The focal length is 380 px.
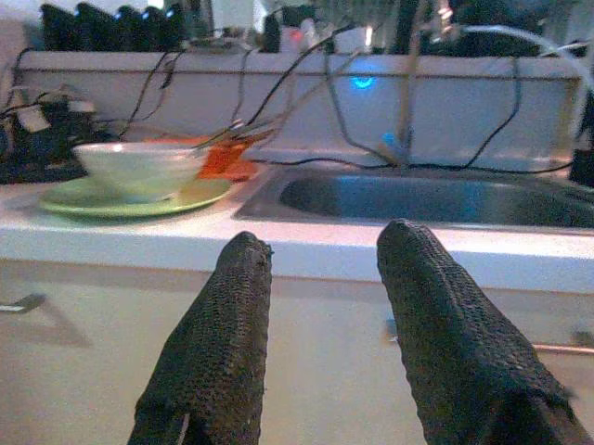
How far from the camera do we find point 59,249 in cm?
36.2

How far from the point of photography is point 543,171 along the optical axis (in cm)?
78.6

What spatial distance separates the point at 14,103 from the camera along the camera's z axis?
82.1 centimetres

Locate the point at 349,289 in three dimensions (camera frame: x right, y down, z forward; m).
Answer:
(0.046, 0.062, 0.346)

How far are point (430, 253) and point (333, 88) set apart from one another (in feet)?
2.487

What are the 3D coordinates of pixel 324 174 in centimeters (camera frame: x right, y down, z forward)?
(4.8, -9.4, 73.7)

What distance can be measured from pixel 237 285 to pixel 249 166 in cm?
61.2

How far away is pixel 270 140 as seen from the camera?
836mm

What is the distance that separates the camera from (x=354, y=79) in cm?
77.2

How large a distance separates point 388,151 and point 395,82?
0.458 feet

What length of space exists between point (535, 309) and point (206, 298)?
34.9 centimetres

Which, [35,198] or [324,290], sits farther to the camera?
[35,198]

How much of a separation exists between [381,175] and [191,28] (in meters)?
0.538

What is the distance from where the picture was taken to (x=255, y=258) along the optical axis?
0.298 ft

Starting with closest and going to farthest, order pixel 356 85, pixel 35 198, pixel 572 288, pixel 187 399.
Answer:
pixel 187 399, pixel 572 288, pixel 35 198, pixel 356 85

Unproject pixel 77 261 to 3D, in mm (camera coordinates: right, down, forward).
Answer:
(-217, 38, 365)

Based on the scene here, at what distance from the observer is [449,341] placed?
2.49 inches

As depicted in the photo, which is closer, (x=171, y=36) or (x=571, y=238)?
(x=571, y=238)

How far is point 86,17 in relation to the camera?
2.725 ft

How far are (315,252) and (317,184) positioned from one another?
0.392m

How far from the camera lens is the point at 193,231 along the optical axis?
14.35 inches

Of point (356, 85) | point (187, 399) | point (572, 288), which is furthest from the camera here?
point (356, 85)

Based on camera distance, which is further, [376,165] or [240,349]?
[376,165]
